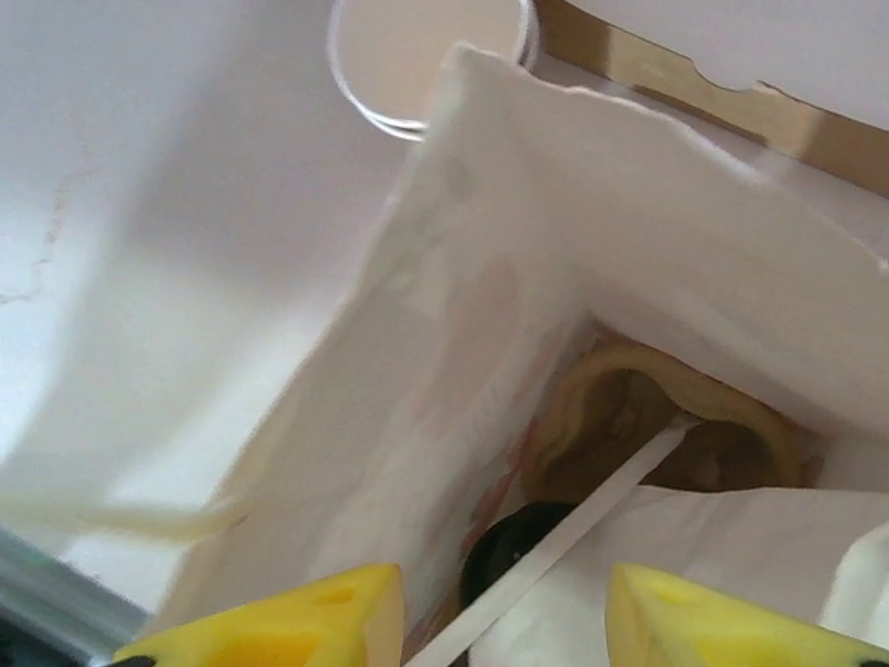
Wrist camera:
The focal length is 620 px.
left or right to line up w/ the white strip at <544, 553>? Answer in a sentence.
Compared with the jaws, the white strip at <544, 553> is off to the right.
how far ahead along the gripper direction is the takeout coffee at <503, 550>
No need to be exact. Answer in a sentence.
Projected onto the approach axis, the distance from the fingertips to the takeout coffee at <503, 550> comes to 10 centimetres.
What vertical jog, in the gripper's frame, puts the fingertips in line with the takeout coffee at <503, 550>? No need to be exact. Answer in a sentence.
In the gripper's own frame, the vertical correction needed to align with the takeout coffee at <503, 550> is 9 centimetres down.
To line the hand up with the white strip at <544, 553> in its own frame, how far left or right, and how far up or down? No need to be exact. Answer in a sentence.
In the end effector's frame, pointing the fingers straight at the white strip at <544, 553> calls for a shift of 1 centimetre right and 8 centimetres down.
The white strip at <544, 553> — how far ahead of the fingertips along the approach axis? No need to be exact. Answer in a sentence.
The gripper's remaining advance to be level with the white strip at <544, 553> is 9 centimetres.
